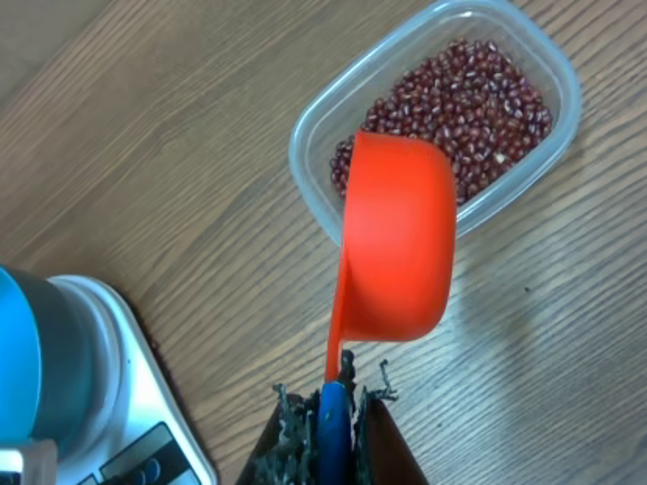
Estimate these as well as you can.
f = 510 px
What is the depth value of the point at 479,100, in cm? 29.9
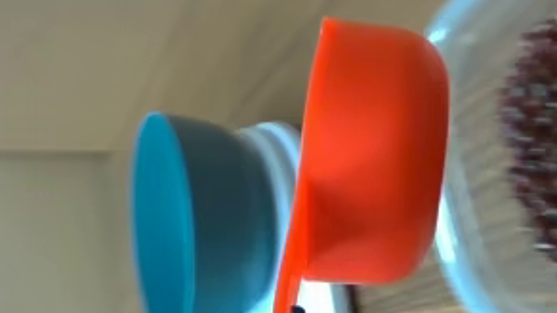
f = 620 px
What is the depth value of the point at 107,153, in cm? 120.1
